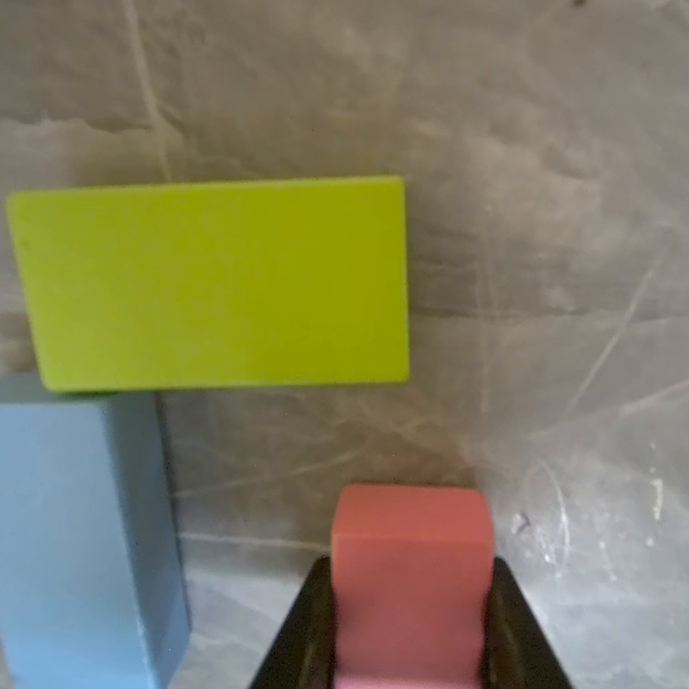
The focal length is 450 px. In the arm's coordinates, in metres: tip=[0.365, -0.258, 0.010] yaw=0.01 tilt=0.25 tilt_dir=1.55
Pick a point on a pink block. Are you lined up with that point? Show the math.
Pink block: at (412, 537)
Going straight down, the gripper lands at: (400, 584)
Offset right in the image ≈ 0.002 m
Offset up in the image ≈ 0.019 m
Image right, in the arm's axes = (cos(yaw), sin(yaw)) = (cos(0.01), sin(0.01)) = (1.000, 0.010)
Image up, in the arm's axes = (-sin(yaw), cos(yaw)) = (-0.010, 1.000)
Move = offset right × image right + offset up × image up = 0.002 × (1.000, 0.010) + 0.019 × (-0.010, 1.000) = (0.002, 0.019) m
Goal = tip + move = (0.365, -0.258) + (0.002, 0.019) = (0.367, -0.239) m
Length of the move = √(0.002² + 0.019²) = 0.019 m
Lined up (within 0.02 m)? 0.019 < 0.02, so yes
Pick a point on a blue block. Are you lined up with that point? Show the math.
Blue block: at (65, 537)
Going straight down, the gripper lands at: (400, 584)
Offset right in the image ≈ -0.060 m
Offset up in the image ≈ 0.019 m
Image right, in the arm's axes = (cos(yaw), sin(yaw)) = (cos(0.01), sin(0.01)) = (1.000, 0.010)
Image up, in the arm's axes = (-sin(yaw), cos(yaw)) = (-0.010, 1.000)
Move = offset right × image right + offset up × image up = -0.060 × (1.000, 0.010) + 0.019 × (-0.010, 1.000) = (-0.060, 0.018) m
Goal = tip + move = (0.365, -0.258) + (-0.060, 0.018) = (0.305, -0.240) m
Length of the move = √((-0.060)² + 0.018²) = 0.063 m
Lined up (within 0.02 m)? 0.063 ≥ 0.02, so no
